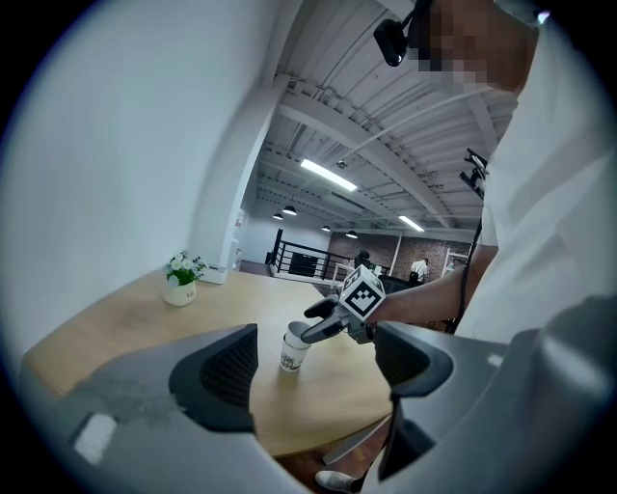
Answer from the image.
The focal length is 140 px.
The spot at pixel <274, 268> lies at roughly 3.889 m from the camera.
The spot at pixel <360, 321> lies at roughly 0.262 m from the camera.
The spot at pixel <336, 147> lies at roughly 2.364 m from the camera.
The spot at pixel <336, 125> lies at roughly 1.562 m from the camera.
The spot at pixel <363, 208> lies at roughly 4.679 m from the camera.
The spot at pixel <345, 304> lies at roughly 0.260 m from the camera.
